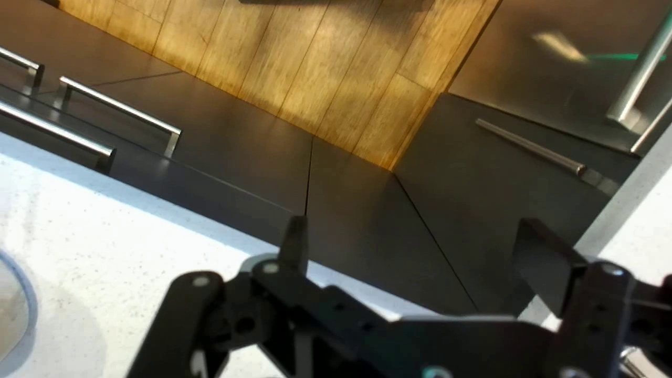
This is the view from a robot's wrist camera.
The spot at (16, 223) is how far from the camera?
Close to 14.1 inches.
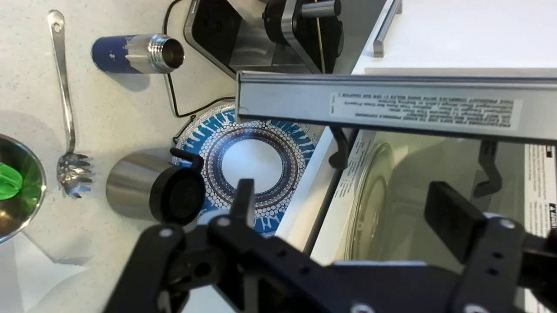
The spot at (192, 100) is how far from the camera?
Close to 35.7 inches.
